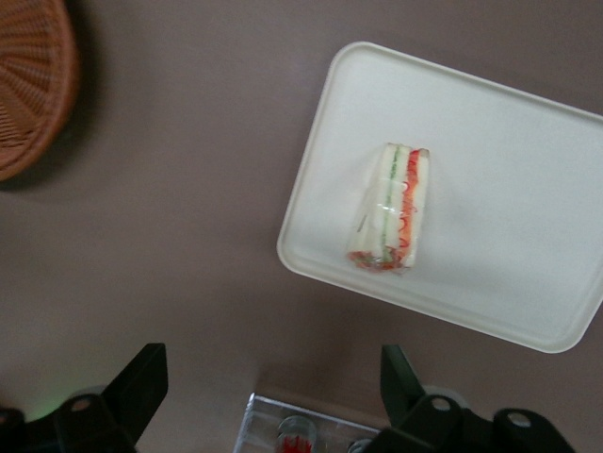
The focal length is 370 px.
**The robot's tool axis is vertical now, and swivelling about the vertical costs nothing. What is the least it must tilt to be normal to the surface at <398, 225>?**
Roughly 34°.

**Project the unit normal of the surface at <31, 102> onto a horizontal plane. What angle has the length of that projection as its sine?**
Roughly 5°.

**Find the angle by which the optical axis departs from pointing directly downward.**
Roughly 14°.

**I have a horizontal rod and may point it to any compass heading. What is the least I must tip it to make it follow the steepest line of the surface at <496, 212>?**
Roughly 0°.

